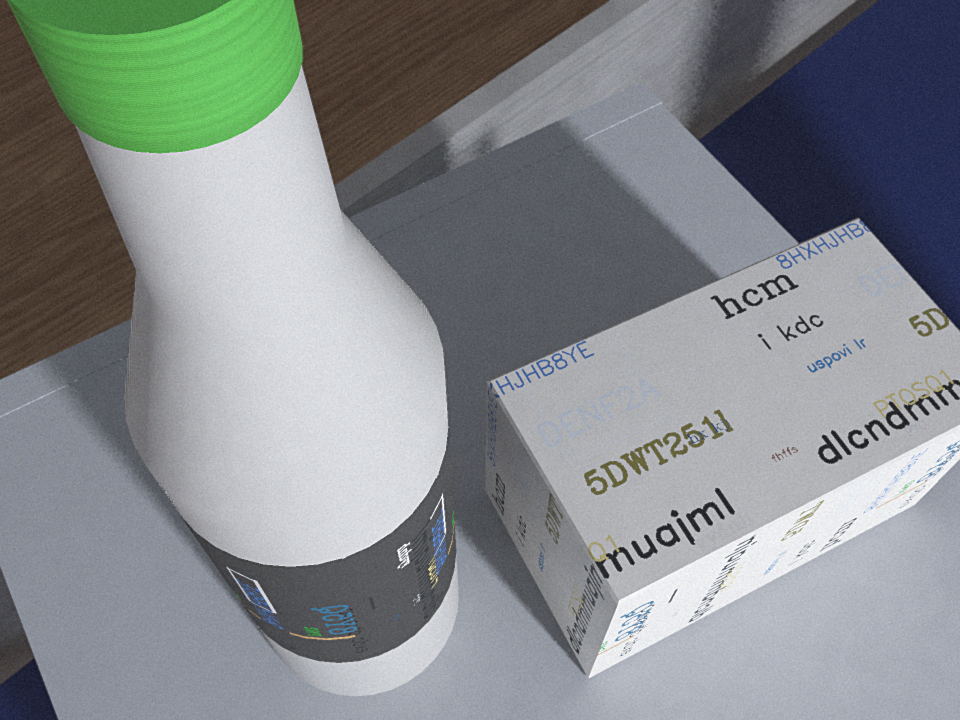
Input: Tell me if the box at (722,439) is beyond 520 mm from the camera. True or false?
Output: false
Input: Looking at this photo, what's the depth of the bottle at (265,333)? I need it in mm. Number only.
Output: 145
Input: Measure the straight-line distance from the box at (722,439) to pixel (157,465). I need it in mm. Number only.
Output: 141
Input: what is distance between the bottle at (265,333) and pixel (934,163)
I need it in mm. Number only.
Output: 912
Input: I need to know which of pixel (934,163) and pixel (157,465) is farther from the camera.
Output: pixel (934,163)
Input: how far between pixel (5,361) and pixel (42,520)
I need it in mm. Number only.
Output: 1677
